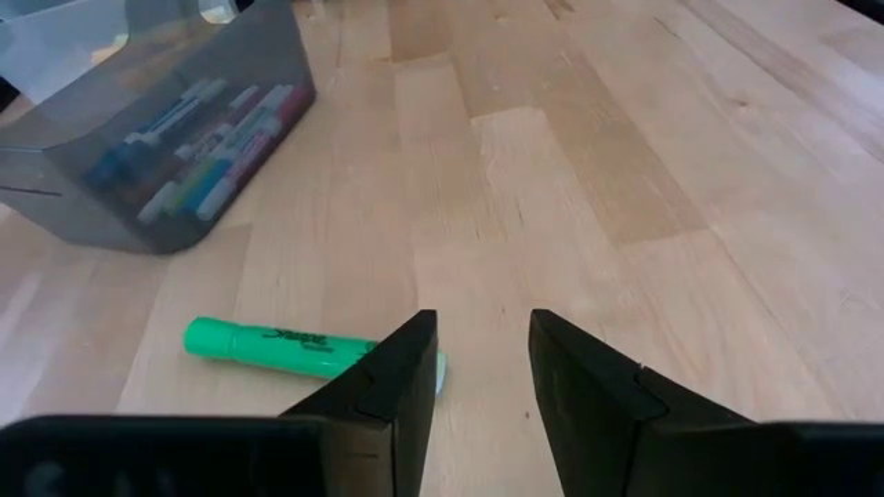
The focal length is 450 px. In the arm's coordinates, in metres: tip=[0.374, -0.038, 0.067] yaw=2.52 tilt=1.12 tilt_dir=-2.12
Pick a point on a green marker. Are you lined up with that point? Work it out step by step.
Green marker: at (301, 352)
Where the gripper would land if lowered vertically: (506, 441)
Gap right in the picture ≈ -0.078 m
Gap up in the picture ≈ 0.034 m
Picture right, in the arm's axes = (cos(yaw), sin(yaw)) = (cos(2.52), sin(2.52)) = (-0.813, 0.582)
Picture up, in the arm's axes = (-sin(yaw), cos(yaw)) = (-0.582, -0.813)
Move = gap right × picture right + gap up × picture up = -0.078 × (-0.813, 0.582) + 0.034 × (-0.582, -0.813) = (0.044, -0.073) m
Target = tip + move = (0.374, -0.038) + (0.044, -0.073) = (0.418, -0.111) m
Distance to move = √(0.044² + (-0.073)²) = 0.085 m
Lined up (within 0.02 m)? 0.085 ≥ 0.02, so no
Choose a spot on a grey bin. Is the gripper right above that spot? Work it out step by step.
Grey bin: at (152, 129)
Where the gripper would land if lowered vertically: (506, 441)
Gap right in the picture ≈ -0.159 m
Gap up in the picture ≈ 0.137 m
Picture right, in the arm's axes = (cos(yaw), sin(yaw)) = (cos(2.52), sin(2.52)) = (-0.813, 0.582)
Picture up, in the arm's axes = (-sin(yaw), cos(yaw)) = (-0.582, -0.813)
Move = gap right × picture right + gap up × picture up = -0.159 × (-0.813, 0.582) + 0.137 × (-0.582, -0.813) = (0.050, -0.204) m
Target = tip + move = (0.374, -0.038) + (0.050, -0.204) = (0.424, -0.242) m
Distance to move = √(0.050² + (-0.204)²) = 0.210 m
Lined up (within 0.02 m)? 0.210 ≥ 0.02, so no
